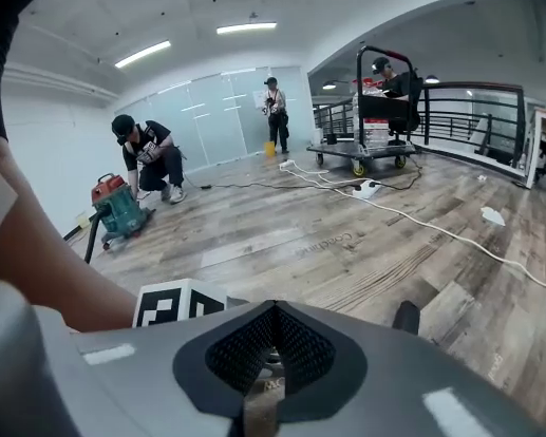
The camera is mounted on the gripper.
From where the picture was taken, the spot at (294, 136) is about 4.327m away.
The spot at (379, 249) sits 0.423m from the camera.
From the camera's viewpoint, the farther of the spot at (375, 101) and the spot at (349, 150) is the spot at (349, 150).
The spot at (301, 214) appears at a camera distance of 0.707m.
From the lens, the spot at (144, 210) is about 1.077m away.
In camera coordinates, the spot at (303, 186) has a depth of 1.059m.
